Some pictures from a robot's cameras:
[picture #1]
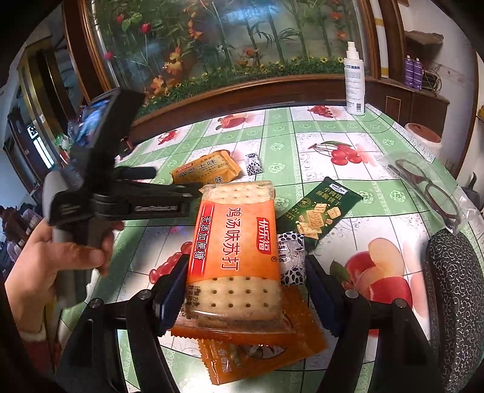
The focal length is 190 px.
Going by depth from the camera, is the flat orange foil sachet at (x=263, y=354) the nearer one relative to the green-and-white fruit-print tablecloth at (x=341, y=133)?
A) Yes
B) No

A) Yes

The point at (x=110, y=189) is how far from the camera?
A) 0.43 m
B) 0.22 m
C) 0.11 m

C) 0.11 m

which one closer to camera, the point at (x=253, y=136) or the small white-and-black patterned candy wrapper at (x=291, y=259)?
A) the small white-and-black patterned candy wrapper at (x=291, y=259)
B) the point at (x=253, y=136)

A) the small white-and-black patterned candy wrapper at (x=291, y=259)

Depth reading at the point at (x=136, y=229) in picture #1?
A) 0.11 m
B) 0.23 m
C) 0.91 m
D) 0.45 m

B) 0.23 m

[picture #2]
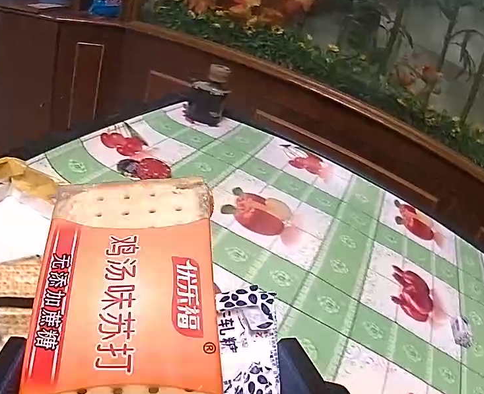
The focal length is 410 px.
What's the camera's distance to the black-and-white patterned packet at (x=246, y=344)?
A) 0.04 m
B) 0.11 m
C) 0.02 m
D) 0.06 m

B) 0.11 m

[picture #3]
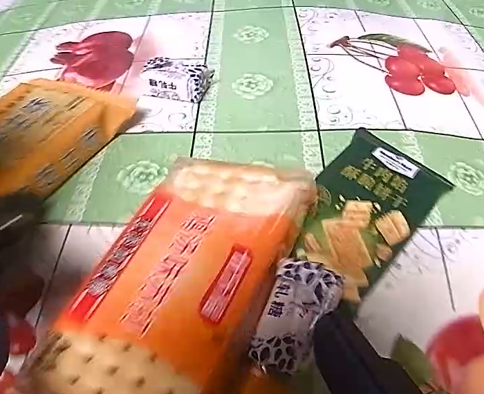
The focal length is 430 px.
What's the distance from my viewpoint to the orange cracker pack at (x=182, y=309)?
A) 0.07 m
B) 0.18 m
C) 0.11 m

C) 0.11 m

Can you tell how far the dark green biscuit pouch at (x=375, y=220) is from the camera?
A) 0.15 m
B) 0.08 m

A) 0.15 m

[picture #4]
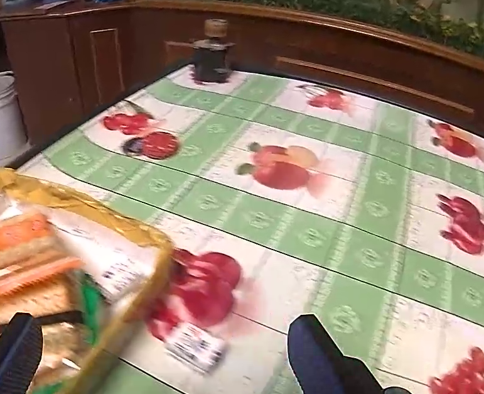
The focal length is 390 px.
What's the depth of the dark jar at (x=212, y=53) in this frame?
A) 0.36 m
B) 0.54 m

B) 0.54 m

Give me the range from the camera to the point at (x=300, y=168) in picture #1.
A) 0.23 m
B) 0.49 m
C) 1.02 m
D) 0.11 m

A) 0.23 m

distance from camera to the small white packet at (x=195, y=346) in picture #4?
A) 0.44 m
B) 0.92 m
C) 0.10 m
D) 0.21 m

D) 0.21 m

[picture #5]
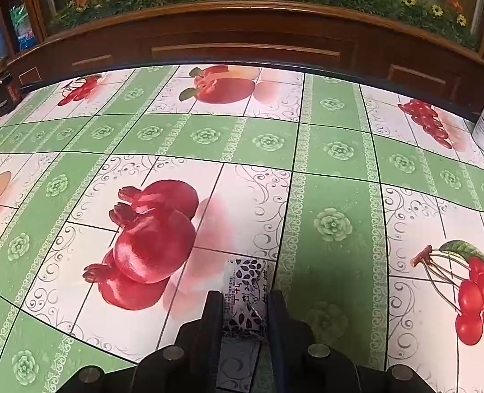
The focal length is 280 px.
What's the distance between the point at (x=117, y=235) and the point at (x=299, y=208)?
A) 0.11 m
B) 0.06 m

A) 0.11 m

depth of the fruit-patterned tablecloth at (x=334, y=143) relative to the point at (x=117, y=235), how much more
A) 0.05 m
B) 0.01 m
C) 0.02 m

A) 0.05 m

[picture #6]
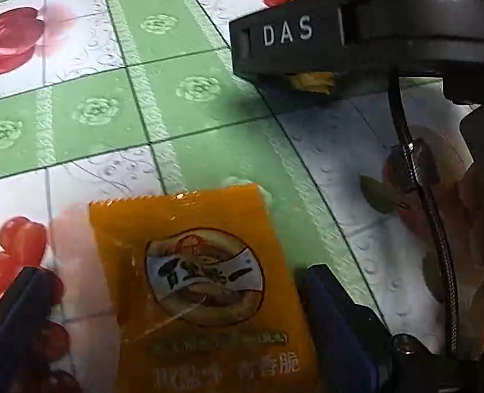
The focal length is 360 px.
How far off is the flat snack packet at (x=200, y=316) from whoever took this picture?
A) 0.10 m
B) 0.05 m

A) 0.10 m

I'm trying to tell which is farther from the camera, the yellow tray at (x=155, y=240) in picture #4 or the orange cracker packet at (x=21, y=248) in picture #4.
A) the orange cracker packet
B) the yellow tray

B) the yellow tray

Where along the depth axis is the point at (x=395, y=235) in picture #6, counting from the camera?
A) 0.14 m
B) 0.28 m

A) 0.14 m

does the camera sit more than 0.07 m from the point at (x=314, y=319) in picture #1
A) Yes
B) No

A) Yes

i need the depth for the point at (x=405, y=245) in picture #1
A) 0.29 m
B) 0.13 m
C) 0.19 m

B) 0.13 m

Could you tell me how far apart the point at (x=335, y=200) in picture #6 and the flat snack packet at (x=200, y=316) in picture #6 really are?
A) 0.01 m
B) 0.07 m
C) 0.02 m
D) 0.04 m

B) 0.07 m

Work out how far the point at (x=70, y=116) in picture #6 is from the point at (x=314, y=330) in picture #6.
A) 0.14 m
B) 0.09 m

A) 0.14 m

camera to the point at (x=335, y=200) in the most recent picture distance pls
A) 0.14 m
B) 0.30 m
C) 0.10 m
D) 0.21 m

A) 0.14 m

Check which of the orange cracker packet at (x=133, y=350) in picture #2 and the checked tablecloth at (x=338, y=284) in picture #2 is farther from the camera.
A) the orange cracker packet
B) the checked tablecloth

B) the checked tablecloth

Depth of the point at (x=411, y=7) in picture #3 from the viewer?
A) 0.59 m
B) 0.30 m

B) 0.30 m

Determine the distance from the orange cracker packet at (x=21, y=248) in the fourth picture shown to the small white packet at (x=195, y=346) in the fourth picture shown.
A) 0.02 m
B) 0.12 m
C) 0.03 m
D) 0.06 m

B) 0.12 m

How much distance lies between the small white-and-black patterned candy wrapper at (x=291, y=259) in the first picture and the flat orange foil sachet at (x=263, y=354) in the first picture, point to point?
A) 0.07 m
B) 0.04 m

A) 0.07 m

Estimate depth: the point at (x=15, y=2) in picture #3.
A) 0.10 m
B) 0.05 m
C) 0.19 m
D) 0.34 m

D) 0.34 m

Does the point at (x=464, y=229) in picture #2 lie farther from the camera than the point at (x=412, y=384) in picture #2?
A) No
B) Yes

B) Yes

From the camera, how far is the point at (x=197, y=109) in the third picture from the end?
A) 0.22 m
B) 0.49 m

B) 0.49 m

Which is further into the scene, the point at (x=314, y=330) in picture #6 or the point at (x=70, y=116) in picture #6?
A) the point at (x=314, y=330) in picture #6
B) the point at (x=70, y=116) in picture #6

B) the point at (x=70, y=116) in picture #6

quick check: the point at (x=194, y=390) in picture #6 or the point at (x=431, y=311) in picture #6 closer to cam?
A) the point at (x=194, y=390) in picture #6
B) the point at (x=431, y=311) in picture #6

A) the point at (x=194, y=390) in picture #6

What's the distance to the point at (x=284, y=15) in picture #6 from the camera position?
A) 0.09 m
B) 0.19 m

A) 0.09 m

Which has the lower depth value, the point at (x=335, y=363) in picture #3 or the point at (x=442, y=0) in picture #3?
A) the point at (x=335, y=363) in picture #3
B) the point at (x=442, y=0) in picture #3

A) the point at (x=335, y=363) in picture #3

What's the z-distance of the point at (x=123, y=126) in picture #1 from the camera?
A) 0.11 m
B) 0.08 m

A) 0.11 m

